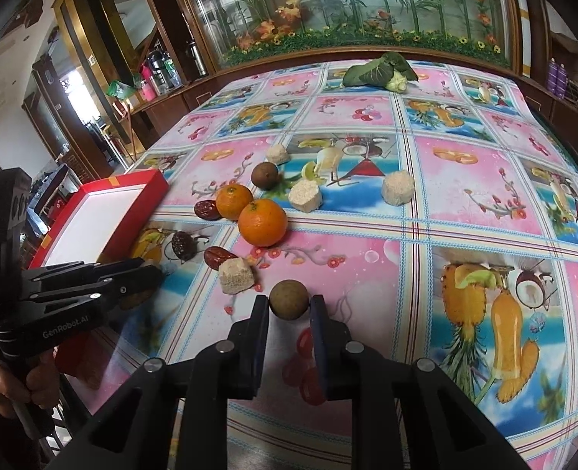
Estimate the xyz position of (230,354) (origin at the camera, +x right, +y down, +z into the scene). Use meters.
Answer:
(-0.020, 0.041, 0.072)

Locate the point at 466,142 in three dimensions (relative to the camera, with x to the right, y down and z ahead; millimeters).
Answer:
(207, -110, 202)

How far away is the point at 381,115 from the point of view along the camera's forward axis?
0.889 feet

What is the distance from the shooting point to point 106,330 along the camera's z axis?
6.11 inches

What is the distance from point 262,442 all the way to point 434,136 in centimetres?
31.8

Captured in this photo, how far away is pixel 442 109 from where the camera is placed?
0.870 feet

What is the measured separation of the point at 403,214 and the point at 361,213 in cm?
3.3

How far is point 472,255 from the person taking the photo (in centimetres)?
12.6

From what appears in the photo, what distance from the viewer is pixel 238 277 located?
0.478 feet

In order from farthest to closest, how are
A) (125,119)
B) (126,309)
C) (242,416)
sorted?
(125,119)
(126,309)
(242,416)

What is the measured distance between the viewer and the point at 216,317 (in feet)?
0.476

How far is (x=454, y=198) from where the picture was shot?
6.30 inches

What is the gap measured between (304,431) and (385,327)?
0.072 metres

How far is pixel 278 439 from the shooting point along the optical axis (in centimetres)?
8.7

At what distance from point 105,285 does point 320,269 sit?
14.3 cm

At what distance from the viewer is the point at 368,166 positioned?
20.6 cm

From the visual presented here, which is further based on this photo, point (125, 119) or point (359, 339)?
point (125, 119)

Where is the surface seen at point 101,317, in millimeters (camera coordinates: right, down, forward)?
(-106, 46, 96)

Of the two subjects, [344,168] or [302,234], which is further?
[344,168]

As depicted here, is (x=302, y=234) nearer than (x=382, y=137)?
Yes

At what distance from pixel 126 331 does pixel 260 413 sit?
132mm

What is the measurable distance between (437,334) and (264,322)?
95 millimetres

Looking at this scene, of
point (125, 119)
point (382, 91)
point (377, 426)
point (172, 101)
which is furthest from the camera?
point (125, 119)
